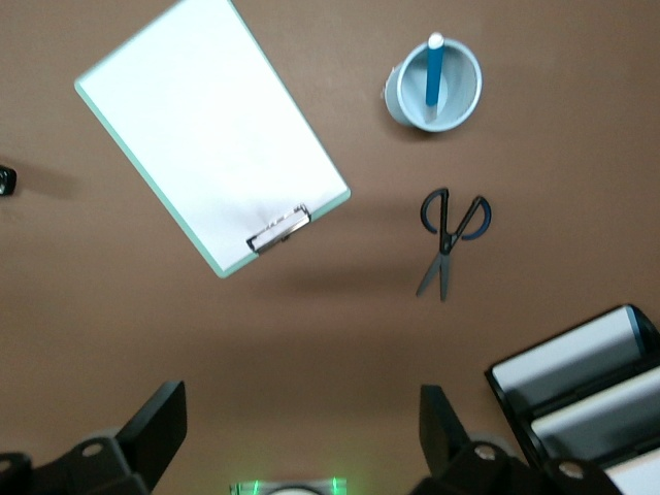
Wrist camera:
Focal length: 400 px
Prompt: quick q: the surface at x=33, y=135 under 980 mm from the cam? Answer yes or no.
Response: Yes.

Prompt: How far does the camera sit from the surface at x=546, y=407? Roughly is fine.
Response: 513 mm.

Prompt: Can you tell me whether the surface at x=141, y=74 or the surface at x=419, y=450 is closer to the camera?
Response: The surface at x=141, y=74.

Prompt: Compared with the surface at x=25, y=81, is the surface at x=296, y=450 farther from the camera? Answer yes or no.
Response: Yes.

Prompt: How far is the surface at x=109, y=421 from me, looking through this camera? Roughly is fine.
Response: 627 mm.

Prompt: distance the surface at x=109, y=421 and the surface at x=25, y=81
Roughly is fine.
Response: 501 mm.

